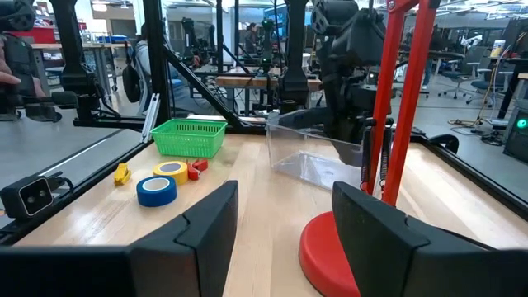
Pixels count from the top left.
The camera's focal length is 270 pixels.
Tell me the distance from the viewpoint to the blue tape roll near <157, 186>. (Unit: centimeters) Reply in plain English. Estimated at 43.7cm.
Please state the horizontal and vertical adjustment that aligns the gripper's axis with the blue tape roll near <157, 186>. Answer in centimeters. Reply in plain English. Move the gripper 18.4cm to the left and 15.8cm down.
